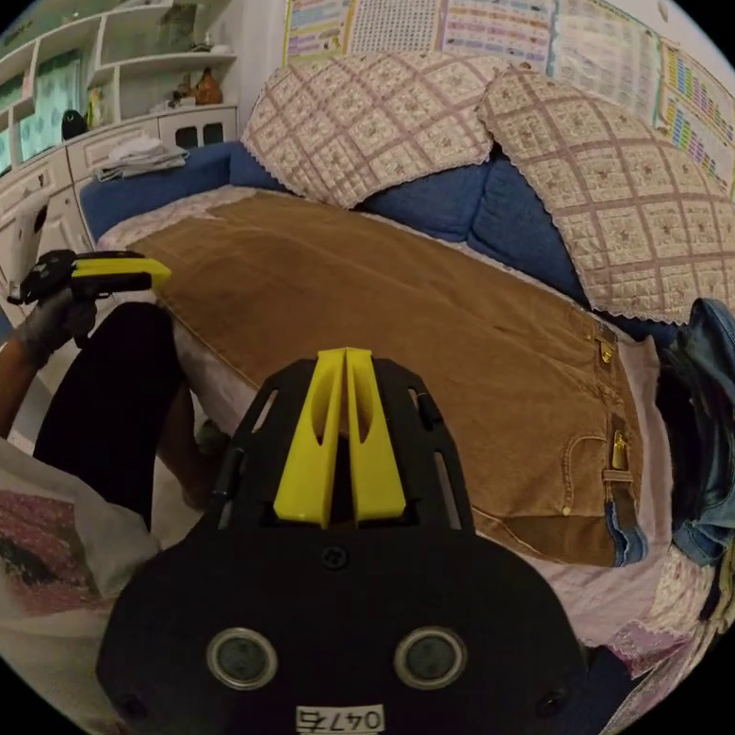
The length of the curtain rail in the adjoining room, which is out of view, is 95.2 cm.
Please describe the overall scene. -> A person holding a black and yellow gripper sits beside a blue sofa on which a brown garment is laid flat. Quilted covers with a checked pattern are draped over the back of the sofa, and denim clothing is piled at the right. White shelves and cabinets stand at the upper left, and colourful charts hang on the wall.
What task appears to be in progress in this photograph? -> Folding or arranging clothes
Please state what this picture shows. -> A brown garment is spread out on a cloth-covered blue sofa, viewed from above a black gripper with yellow fingers.
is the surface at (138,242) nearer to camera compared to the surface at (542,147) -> No
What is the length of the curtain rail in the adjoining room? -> The curtain rail in the adjoining room is 95.2 cm long.
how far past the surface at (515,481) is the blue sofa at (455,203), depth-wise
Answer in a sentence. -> Measured from the camera, the blue sofa at (455,203) sits behind the surface at (515,481) by 16.5 inches.
